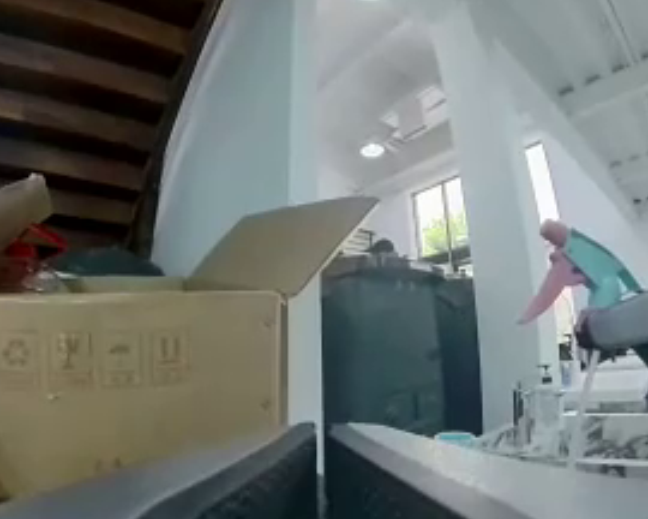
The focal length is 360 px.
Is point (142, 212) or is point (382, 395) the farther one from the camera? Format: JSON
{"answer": "point (142, 212)"}

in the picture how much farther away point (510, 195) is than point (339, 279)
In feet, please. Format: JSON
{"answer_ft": 0.6}

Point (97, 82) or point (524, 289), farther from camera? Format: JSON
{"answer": "point (97, 82)"}

